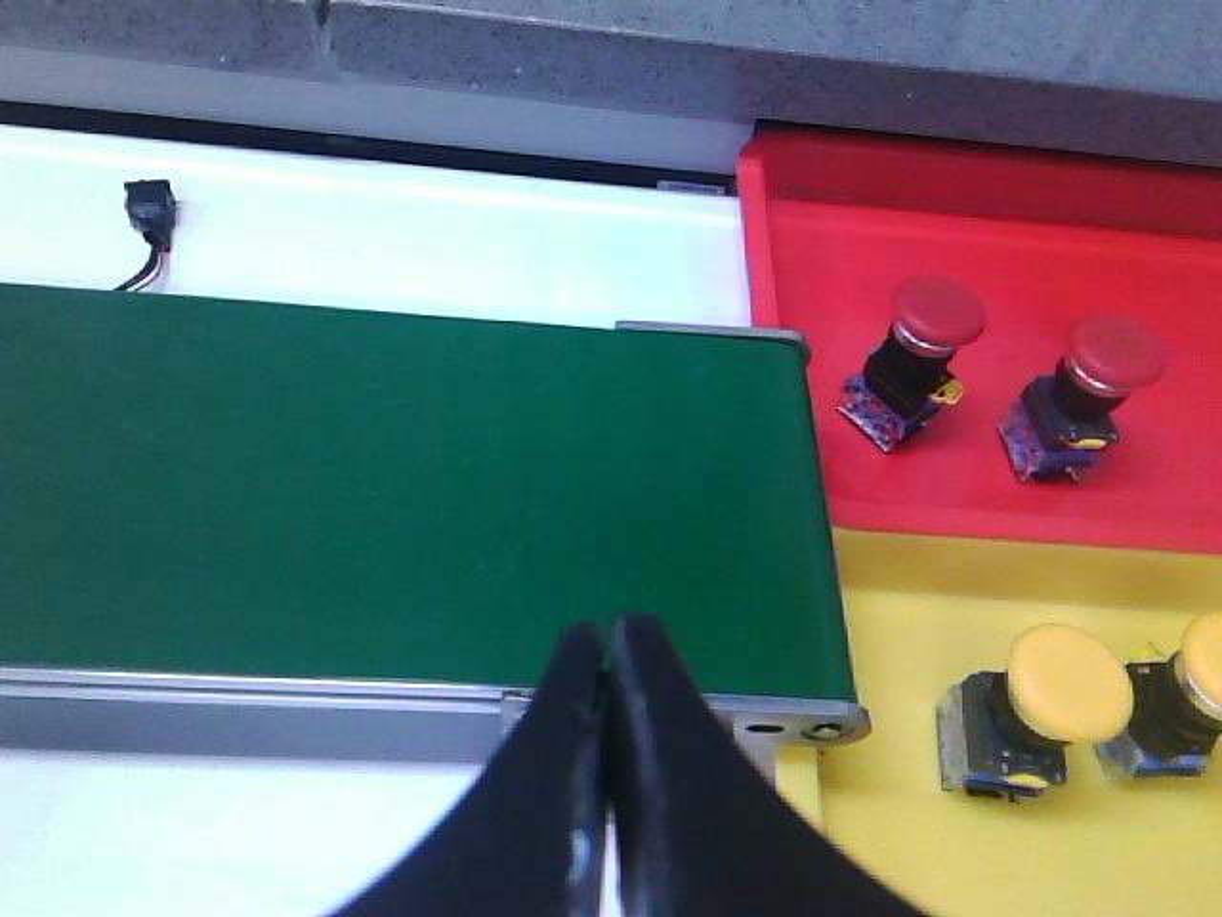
(1) How far should the jaws open to grab the yellow button located at (1072,692), in meters?
Solution: 0.037 meters
(2) Would a ruler show the red button located at (940,310) as wider than 0.016 meters? Yes or no?
Solution: yes
(3) The red button located at (940,310) vs the yellow button located at (1072,692), which is nearer the lens?
Solution: the yellow button
